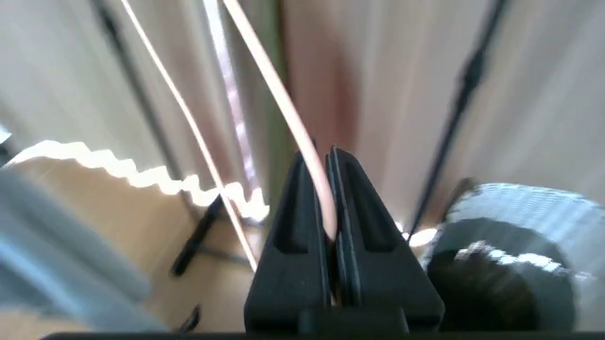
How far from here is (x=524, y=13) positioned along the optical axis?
22.46 inches

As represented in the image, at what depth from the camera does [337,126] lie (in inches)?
34.97

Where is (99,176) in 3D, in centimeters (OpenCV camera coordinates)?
(-93.6, 2.8, 142.9)

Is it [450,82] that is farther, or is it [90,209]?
[90,209]

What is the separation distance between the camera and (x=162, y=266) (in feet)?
3.74

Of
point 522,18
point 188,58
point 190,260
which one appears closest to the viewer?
point 522,18

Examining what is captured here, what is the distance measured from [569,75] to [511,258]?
0.51 meters

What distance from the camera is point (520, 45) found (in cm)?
61.6

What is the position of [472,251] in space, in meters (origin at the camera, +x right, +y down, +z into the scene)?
(0.541, 0.255, 0.946)

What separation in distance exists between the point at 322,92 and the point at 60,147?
1.23 metres

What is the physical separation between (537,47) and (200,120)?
0.90 metres

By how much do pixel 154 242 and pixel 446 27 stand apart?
47.18 inches

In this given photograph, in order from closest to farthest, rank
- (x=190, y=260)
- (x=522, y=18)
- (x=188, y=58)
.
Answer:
1. (x=522, y=18)
2. (x=188, y=58)
3. (x=190, y=260)

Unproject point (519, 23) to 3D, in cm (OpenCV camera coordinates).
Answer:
(42.8, -28.5, 58.5)

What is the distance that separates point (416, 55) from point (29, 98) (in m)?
1.32

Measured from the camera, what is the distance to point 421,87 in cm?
73.6

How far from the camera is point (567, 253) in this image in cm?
70.5

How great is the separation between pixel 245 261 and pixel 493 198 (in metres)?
0.83

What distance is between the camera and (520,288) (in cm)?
85.3

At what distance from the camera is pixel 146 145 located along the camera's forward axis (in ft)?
4.00

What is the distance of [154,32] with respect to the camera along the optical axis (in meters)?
0.80
